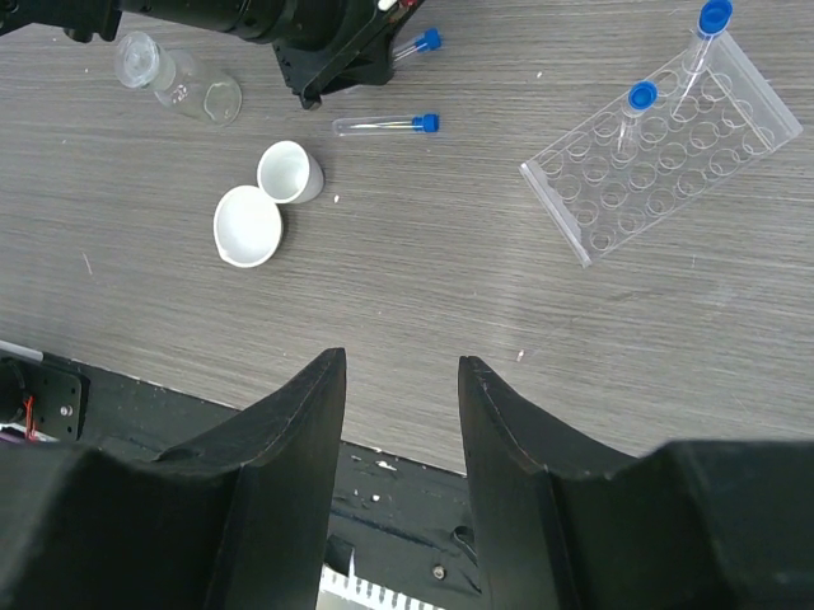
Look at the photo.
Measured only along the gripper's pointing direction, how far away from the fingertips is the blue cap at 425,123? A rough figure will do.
25 centimeters
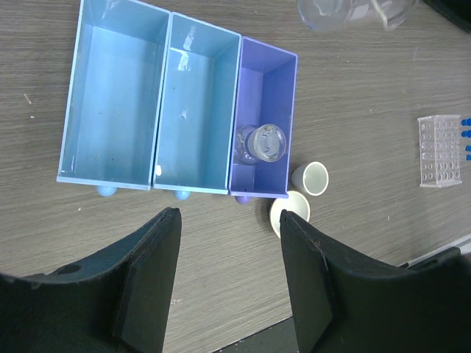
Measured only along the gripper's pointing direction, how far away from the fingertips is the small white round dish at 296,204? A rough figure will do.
15 centimeters
